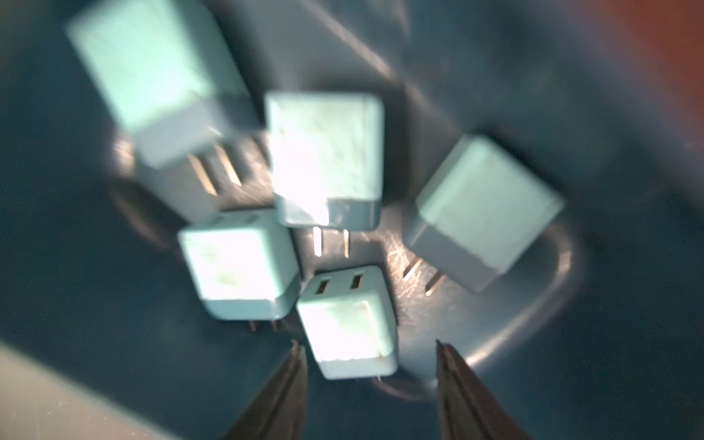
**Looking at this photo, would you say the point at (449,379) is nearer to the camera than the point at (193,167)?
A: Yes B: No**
A

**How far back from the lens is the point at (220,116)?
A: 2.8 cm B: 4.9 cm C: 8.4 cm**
C

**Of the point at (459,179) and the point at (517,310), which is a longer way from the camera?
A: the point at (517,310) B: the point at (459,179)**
A

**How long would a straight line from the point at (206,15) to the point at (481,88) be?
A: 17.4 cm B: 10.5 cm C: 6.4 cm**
B

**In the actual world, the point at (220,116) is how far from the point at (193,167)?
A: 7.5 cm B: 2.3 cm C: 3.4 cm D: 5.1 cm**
D

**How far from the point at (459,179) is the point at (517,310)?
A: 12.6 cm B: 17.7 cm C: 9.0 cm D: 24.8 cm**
C

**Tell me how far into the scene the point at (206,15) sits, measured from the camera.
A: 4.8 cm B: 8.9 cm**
B

